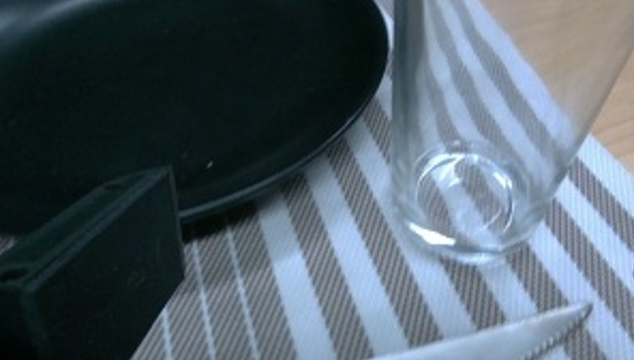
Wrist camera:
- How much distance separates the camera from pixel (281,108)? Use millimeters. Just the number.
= 217
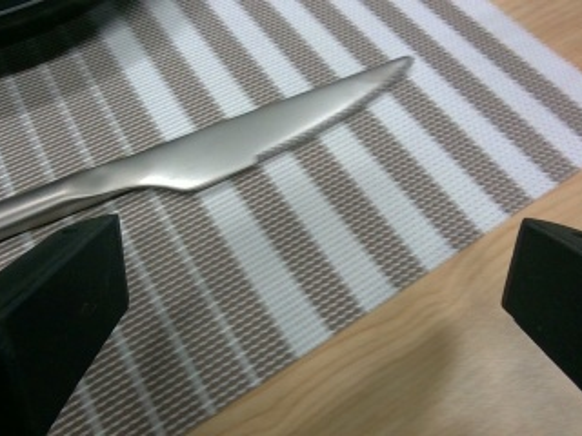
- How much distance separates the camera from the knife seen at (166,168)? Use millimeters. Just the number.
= 122
